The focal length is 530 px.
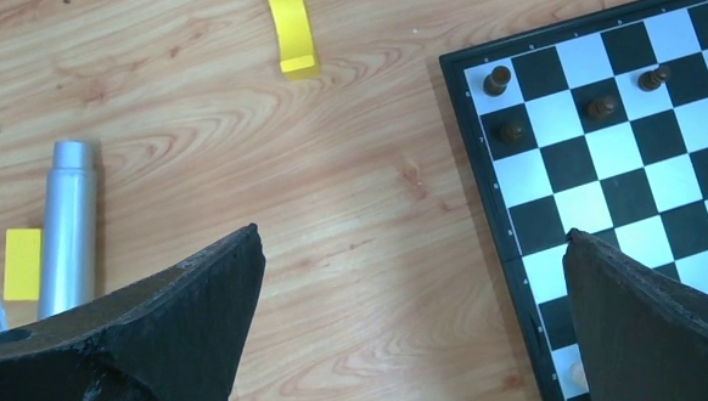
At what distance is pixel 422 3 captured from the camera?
15.92 inches

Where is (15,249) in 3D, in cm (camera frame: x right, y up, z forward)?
(-23.9, -3.4, 40.5)

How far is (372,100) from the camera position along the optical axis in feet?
1.332

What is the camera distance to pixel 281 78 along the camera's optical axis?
1.355 ft

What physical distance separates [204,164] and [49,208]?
0.108 meters

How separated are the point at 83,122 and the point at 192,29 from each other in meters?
0.109

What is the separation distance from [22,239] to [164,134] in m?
0.121

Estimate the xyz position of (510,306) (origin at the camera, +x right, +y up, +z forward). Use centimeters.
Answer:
(11.9, -8.1, 39.1)

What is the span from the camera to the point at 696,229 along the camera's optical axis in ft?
1.176

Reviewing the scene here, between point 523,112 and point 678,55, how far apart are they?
0.126 meters

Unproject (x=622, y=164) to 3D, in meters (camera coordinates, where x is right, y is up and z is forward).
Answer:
(0.197, 0.026, 0.365)

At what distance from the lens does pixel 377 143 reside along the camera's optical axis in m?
0.405

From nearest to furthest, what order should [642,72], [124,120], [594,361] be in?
1. [594,361]
2. [642,72]
3. [124,120]

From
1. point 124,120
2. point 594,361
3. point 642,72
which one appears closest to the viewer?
point 594,361

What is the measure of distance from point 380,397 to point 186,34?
31.5 centimetres

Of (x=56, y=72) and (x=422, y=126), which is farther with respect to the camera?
(x=56, y=72)

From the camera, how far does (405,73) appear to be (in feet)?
1.326

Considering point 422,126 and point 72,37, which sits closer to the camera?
point 422,126

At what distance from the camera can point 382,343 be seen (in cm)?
40.0

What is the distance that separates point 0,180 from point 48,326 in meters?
0.410

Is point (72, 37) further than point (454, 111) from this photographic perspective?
Yes

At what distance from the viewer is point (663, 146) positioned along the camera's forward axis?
14.27 inches

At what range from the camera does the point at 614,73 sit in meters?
0.368
